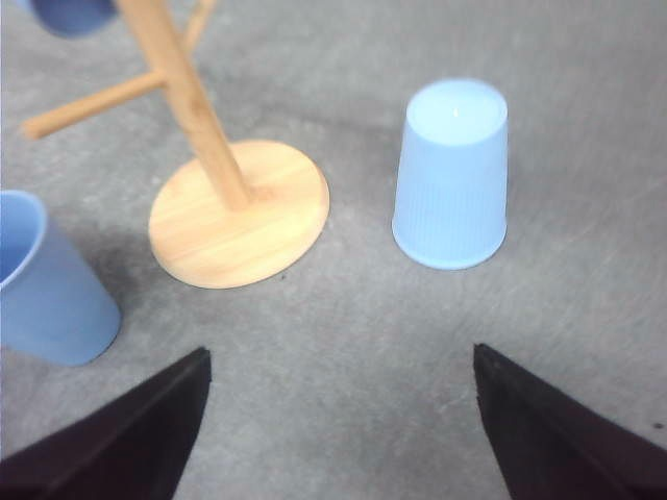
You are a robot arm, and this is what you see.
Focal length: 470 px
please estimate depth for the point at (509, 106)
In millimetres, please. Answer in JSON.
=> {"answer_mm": 423}
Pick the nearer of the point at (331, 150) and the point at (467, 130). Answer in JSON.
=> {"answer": "point at (467, 130)"}
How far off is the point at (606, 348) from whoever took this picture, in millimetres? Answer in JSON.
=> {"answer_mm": 290}
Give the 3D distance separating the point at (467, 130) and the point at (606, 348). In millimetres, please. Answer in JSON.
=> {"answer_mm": 159}
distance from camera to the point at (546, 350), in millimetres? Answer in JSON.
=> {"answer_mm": 294}
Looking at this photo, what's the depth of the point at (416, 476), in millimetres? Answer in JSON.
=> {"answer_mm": 264}
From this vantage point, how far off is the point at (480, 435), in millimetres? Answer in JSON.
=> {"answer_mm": 271}
